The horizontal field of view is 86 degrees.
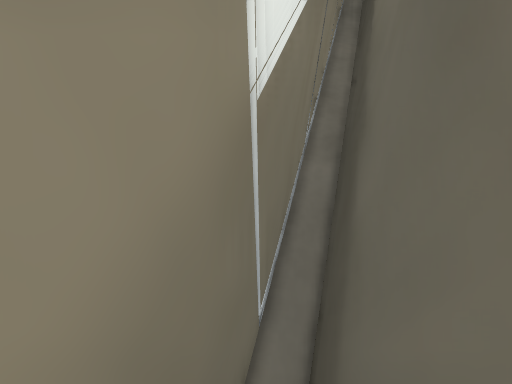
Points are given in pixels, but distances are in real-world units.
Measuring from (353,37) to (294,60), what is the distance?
1841mm

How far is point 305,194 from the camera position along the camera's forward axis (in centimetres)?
102.8

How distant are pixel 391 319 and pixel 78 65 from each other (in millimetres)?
283

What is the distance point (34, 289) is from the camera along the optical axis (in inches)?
2.50

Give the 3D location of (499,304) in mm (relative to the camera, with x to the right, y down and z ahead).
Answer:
(111, 51, 125)

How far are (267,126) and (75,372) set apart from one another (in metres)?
0.246

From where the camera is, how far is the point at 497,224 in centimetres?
13.8

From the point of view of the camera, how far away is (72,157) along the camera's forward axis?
66 millimetres

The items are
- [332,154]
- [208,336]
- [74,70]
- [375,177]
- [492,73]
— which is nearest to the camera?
[74,70]

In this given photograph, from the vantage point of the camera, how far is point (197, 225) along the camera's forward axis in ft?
0.503

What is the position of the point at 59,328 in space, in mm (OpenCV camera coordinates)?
(-52, 36, 73)

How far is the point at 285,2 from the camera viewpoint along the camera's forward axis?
9.75 inches

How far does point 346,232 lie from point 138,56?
0.576 metres

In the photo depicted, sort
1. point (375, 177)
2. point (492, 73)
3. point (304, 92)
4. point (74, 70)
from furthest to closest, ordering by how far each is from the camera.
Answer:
point (304, 92)
point (375, 177)
point (492, 73)
point (74, 70)

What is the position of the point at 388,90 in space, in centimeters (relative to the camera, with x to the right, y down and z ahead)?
(22.8, -17.5, 47.3)

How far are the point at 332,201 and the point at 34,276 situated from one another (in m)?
0.999

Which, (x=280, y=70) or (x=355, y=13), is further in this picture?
(x=355, y=13)

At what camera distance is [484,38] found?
0.189 m

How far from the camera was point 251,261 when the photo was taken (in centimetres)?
37.0

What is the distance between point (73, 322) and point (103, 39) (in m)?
0.076

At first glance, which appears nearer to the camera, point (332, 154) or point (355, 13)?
point (332, 154)

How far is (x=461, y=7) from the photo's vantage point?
0.786 ft

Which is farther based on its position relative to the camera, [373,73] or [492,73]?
[373,73]
